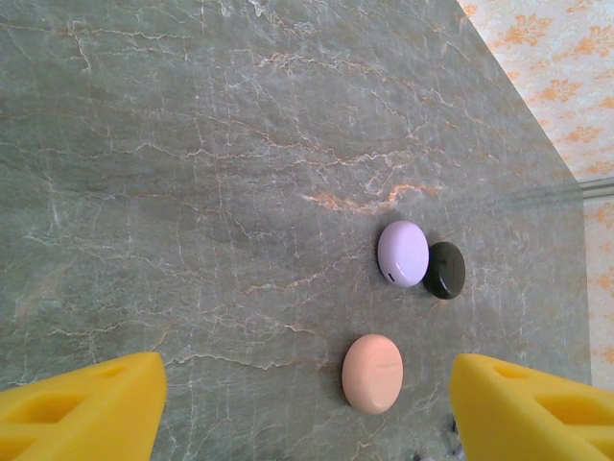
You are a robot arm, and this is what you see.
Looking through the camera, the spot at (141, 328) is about 16.3 cm away.
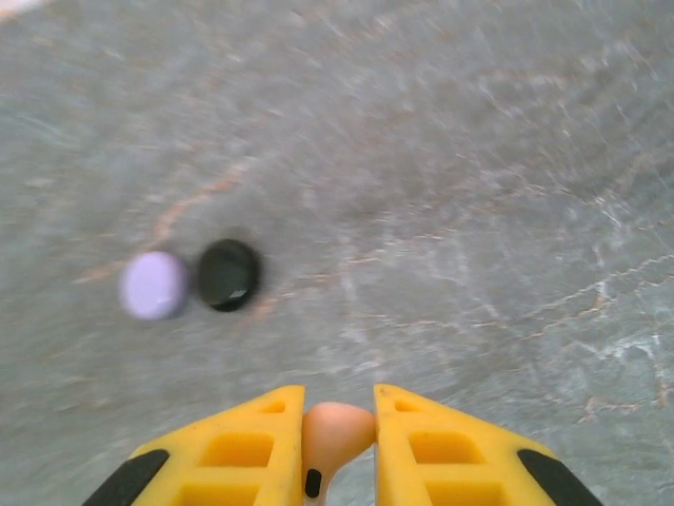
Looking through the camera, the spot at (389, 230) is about 25.2 cm away.
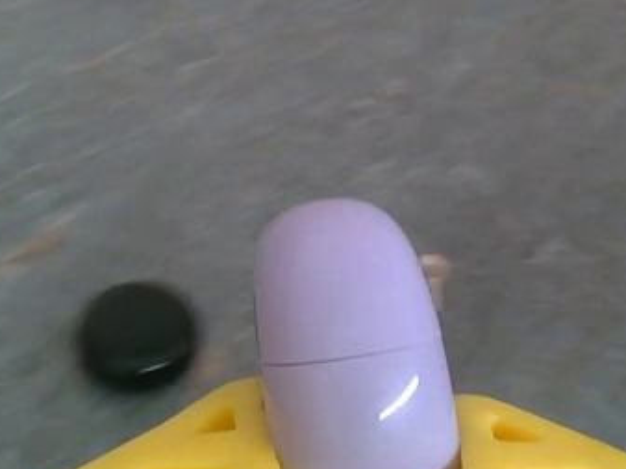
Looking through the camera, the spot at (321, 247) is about 7.9 cm away.
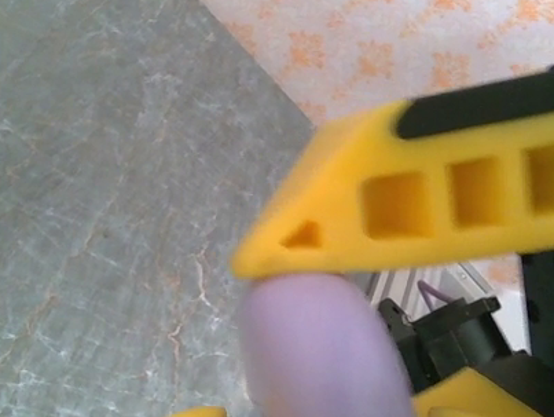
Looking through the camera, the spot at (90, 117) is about 46.3 cm away.
